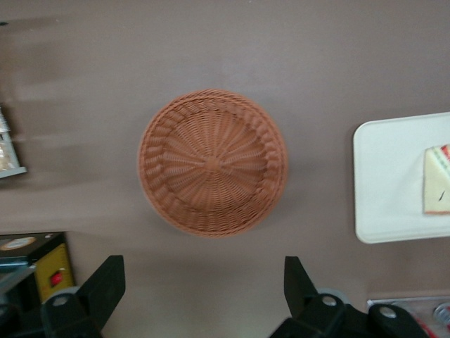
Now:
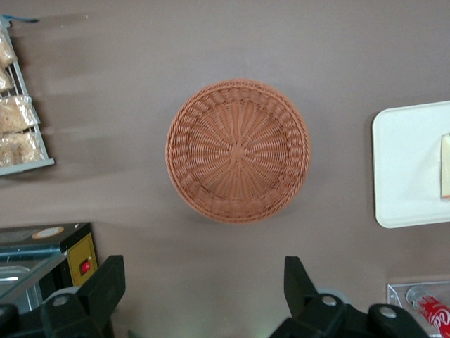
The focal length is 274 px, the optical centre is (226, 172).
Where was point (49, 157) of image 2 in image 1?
[20, 165]
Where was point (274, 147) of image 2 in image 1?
[251, 159]
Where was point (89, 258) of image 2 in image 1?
[61, 269]
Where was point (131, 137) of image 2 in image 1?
[104, 146]
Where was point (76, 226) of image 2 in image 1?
[47, 236]
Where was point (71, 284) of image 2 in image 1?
[38, 298]
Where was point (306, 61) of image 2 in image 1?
[285, 70]
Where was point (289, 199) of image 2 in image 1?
[265, 214]
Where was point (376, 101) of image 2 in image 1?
[358, 112]
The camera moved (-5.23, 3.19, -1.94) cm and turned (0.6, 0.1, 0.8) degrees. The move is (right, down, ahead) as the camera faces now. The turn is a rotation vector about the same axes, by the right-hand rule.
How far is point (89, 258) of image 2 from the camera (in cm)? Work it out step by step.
Match in image 1: (61, 269)
Lens distortion: small
Without the rotation = (61, 269) rotated by (-0.6, -0.1, -0.8) degrees = (61, 275)
Shift in x = 61 − 89 = -28 px
Pixels from centre = 61 − 226 = -165 px
Depth = (focal length × move right − pixels from centre × move ahead) ÷ shift = (274 × (-5.23) − (-165) × (-1.94)) ÷ (-28) = (-1433.02 − 320.1) ÷ (-28) = -1753.12 ÷ (-28) = 62.6 cm
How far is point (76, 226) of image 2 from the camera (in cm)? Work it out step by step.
Match in image 1: (47, 236)
Lens distortion: small
Without the rotation = (47, 236) rotated by (-0.6, -0.1, -0.8) degrees = (47, 242)
Shift in x = 47 − 76 = -29 px
Pixels from centre = 47 − 226 = -179 px
Depth = (focal length × move right − pixels from centre × move ahead) ÷ shift = (274 × (-5.23) − (-179) × (-1.94)) ÷ (-29) = (-1433.02 − 347.26) ÷ (-29) = -1780.28 ÷ (-29) = 61.4 cm
